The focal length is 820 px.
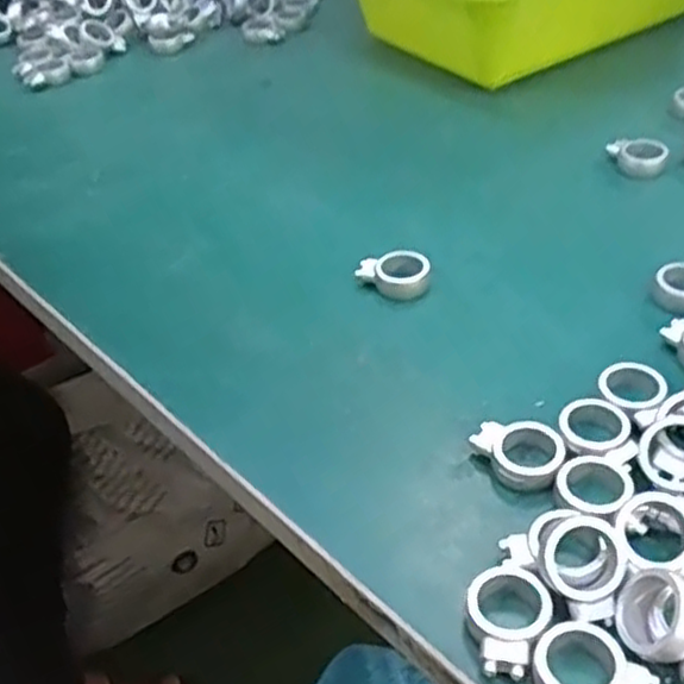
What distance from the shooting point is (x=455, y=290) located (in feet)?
1.249

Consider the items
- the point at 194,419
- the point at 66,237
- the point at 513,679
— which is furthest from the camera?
the point at 66,237

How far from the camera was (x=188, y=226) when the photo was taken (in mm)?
440

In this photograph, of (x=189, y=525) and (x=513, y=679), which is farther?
(x=189, y=525)

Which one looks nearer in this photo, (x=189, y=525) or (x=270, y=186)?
(x=270, y=186)

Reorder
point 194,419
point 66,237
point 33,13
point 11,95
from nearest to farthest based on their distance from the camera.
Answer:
point 194,419 → point 66,237 → point 11,95 → point 33,13

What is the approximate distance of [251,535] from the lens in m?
1.045

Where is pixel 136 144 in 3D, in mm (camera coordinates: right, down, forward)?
(-125, -120, 511)

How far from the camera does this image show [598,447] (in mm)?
292

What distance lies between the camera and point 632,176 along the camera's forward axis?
0.450 metres

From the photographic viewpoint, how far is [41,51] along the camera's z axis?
2.064 ft

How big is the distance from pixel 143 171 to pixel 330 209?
12.0 centimetres

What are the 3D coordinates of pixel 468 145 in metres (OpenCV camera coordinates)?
(0.073, -0.113, 0.478)

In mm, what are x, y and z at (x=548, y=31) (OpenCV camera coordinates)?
(129, -193, 519)

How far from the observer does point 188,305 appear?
390 mm

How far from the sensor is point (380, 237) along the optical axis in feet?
1.407

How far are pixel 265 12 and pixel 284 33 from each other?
0.027 m

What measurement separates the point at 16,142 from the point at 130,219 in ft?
0.479

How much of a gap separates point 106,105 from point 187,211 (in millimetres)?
170

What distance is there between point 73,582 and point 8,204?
1.734ft

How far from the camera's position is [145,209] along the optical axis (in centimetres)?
45.0

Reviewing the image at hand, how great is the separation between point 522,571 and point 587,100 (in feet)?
1.183

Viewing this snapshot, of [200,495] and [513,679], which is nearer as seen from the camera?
[513,679]
